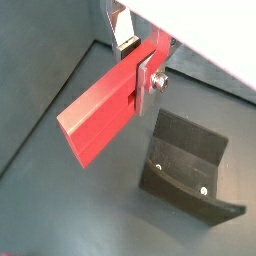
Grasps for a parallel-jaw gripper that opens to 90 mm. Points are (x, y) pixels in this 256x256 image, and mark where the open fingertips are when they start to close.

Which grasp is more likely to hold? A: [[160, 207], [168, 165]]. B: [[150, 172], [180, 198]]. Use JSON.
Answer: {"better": "A", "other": "too_narrow"}

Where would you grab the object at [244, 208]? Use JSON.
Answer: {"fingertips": [[180, 175], [181, 223]]}

